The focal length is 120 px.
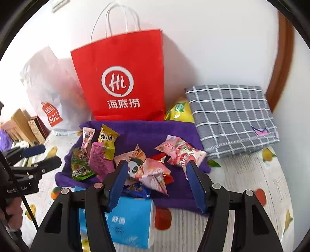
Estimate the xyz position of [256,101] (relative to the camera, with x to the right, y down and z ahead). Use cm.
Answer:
(36.2, -11.0, 31.5)

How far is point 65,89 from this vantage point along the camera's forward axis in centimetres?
26.2

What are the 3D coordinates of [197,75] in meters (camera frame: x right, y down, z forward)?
(0.130, -0.183, 0.343)

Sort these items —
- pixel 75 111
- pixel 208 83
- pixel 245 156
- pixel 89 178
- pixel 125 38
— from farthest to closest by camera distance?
pixel 208 83 > pixel 75 111 > pixel 245 156 > pixel 89 178 > pixel 125 38

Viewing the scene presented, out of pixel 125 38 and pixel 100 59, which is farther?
pixel 100 59

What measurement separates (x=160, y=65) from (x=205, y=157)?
0.738 ft

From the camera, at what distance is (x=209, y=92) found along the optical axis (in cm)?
33.4

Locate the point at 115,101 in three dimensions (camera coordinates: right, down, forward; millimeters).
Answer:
(-114, -82, 303)

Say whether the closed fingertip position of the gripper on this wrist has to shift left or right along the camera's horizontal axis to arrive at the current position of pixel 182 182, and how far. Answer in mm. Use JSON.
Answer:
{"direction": "right", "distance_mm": 52}

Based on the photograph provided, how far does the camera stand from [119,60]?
0.221 metres

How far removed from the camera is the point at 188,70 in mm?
333

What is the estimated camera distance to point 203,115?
0.989ft

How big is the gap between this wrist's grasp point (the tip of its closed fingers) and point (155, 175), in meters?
0.070

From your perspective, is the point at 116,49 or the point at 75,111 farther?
the point at 75,111

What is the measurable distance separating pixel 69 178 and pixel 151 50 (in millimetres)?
340

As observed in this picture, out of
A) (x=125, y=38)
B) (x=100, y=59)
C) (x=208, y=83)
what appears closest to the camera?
(x=125, y=38)

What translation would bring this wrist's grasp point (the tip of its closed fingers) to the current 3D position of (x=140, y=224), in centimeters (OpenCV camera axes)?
(-2.6, 9.9, 0.5)

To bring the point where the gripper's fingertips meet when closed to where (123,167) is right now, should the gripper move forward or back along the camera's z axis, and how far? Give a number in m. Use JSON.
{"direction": "back", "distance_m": 0.030}

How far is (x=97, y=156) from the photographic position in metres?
0.214

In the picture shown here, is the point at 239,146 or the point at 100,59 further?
the point at 239,146

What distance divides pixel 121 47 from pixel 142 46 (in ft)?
0.152

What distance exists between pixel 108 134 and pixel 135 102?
0.109 metres

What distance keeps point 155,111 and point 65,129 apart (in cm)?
32.3

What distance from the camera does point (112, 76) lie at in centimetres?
24.8

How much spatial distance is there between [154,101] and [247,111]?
311mm

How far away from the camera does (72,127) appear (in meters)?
0.335

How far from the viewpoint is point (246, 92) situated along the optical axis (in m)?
0.322
